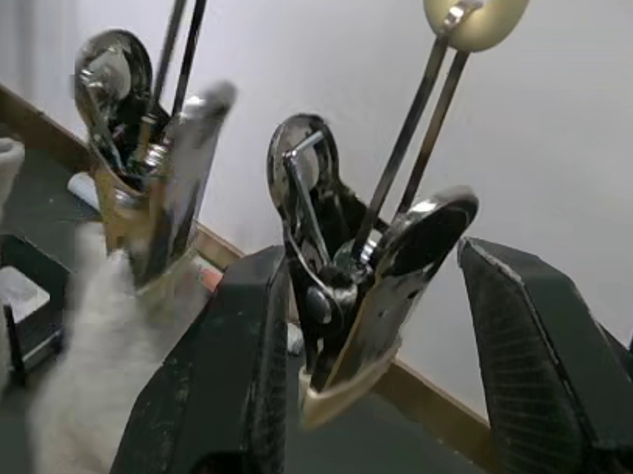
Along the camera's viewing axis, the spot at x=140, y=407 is 0.070 m out.
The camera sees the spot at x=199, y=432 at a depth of 0.065 m.
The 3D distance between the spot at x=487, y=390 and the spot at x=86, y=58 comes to 0.163 m.
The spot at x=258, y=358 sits 0.073 m from the camera.
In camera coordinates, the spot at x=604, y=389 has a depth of 0.065 m.
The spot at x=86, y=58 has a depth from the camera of 0.193 m.
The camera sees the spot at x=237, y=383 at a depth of 0.070 m.
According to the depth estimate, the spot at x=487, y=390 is 0.092 m from the camera.
